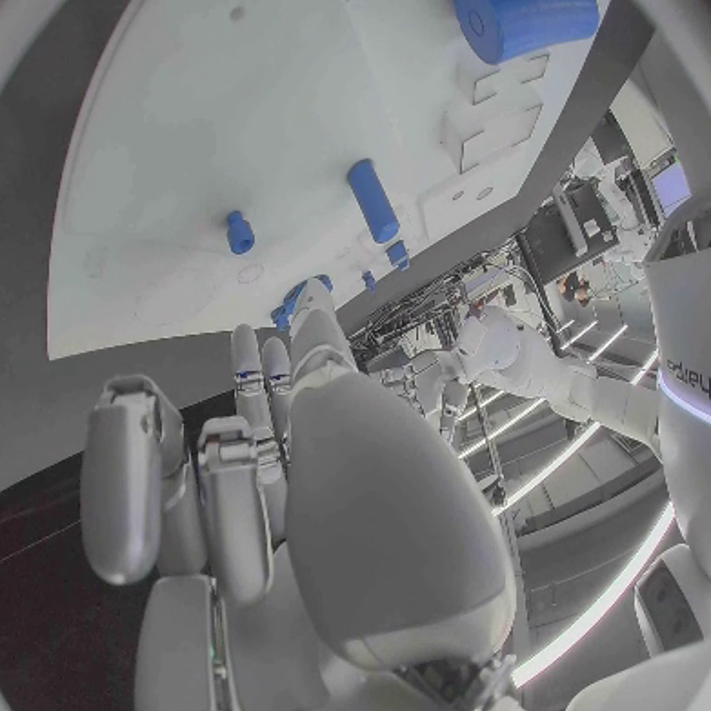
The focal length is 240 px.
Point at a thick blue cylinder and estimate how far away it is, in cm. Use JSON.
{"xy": [362, 177], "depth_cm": 11.9}
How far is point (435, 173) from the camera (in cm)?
16.5
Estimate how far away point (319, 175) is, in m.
0.12
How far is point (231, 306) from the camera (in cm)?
22.0
